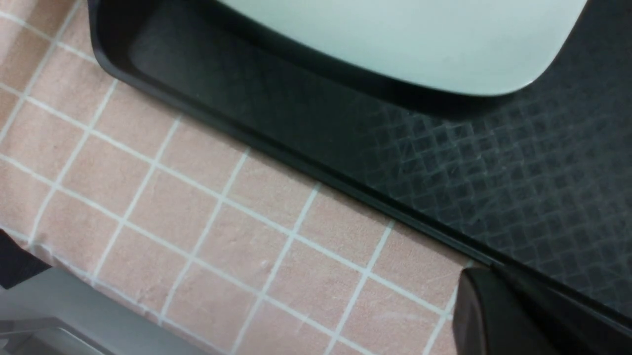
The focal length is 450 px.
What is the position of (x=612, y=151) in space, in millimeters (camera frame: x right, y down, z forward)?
(166, -20, 259)

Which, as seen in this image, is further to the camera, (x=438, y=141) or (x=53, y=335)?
(x=53, y=335)

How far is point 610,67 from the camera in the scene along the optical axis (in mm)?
262

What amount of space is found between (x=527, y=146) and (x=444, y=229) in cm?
6.9

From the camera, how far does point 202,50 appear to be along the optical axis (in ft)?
0.928

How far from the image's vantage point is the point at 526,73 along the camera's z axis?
0.257 meters

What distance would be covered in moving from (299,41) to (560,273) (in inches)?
8.04

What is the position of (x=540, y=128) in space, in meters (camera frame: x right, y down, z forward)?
(0.126, -0.033, 0.264)

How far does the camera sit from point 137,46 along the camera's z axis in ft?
0.939

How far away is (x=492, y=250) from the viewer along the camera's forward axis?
0.260 meters

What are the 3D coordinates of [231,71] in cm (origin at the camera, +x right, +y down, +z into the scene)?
(-5.9, -7.1, 28.0)

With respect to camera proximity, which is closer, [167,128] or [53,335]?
[167,128]

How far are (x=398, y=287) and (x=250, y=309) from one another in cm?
8.9

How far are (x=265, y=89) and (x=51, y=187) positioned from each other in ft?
0.487

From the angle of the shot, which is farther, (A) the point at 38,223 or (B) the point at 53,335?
(B) the point at 53,335

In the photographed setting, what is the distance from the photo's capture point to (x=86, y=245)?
279 millimetres

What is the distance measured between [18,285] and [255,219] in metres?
0.423

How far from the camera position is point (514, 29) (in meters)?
0.265

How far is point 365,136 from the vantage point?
10.67 inches

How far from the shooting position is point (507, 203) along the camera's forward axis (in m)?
0.262

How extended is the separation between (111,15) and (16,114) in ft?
0.293
